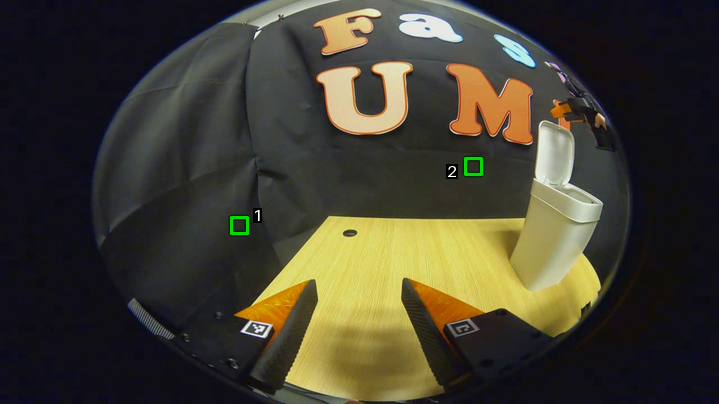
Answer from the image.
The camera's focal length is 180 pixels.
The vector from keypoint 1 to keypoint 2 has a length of 33.7 inches.
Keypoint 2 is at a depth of 22.0 inches.
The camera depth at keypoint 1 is 19.2 inches.
